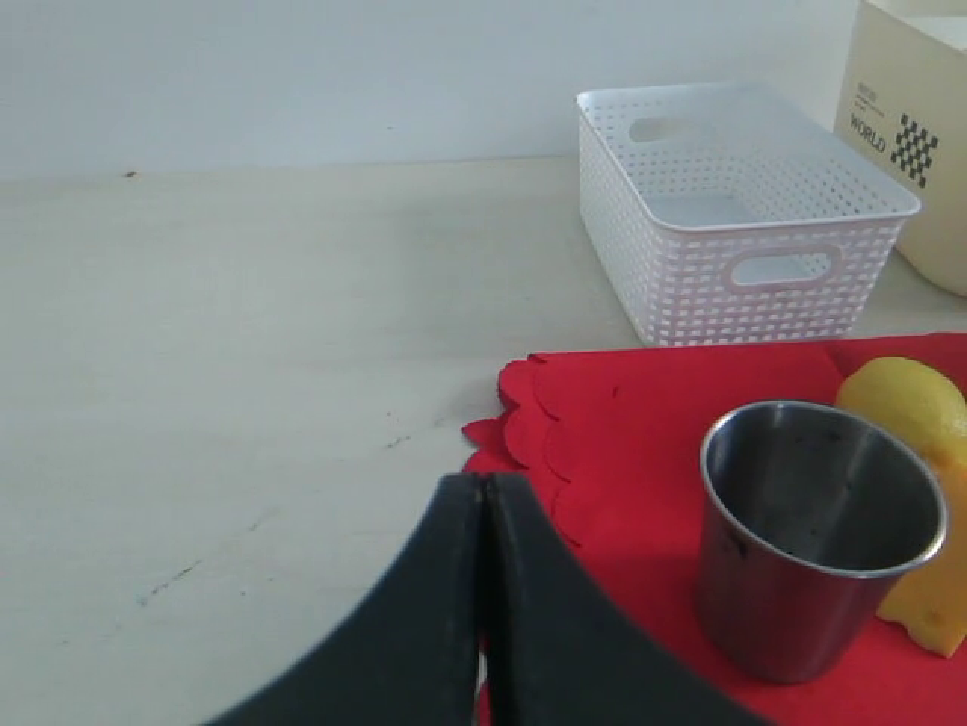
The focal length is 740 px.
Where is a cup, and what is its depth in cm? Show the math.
Position in the image: (824, 507)
Endpoints: (701, 624), (880, 429)
Apparent size = sqrt((880 - 701)**2 + (624 - 429)**2) = 265 px
True size ~ 9.9 cm
Depth = focal length * true size / apparent size = 740 * 9.9 / 265 = 27.6 cm
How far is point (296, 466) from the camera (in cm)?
37.3
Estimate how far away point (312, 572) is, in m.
0.32
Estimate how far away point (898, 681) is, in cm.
27.7
